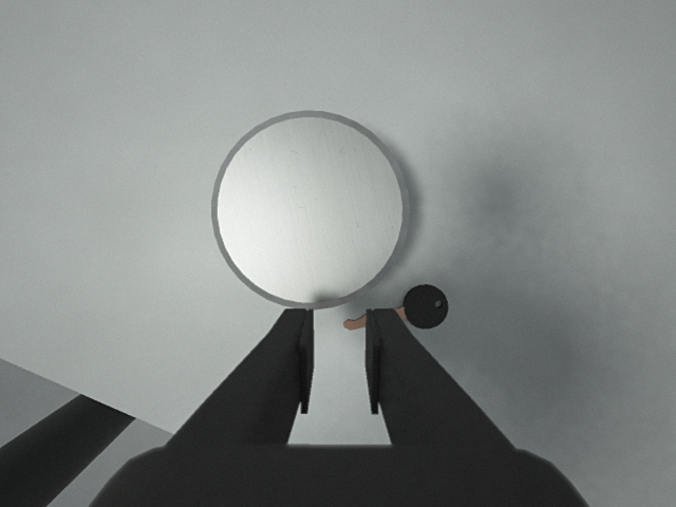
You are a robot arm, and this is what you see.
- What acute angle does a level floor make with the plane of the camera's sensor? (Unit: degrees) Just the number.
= 5
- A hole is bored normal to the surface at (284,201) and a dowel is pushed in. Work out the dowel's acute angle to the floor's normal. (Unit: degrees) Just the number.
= 0
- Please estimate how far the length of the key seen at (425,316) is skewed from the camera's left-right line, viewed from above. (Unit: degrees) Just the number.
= 22
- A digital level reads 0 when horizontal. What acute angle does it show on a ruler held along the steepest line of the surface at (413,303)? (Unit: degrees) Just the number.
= 0
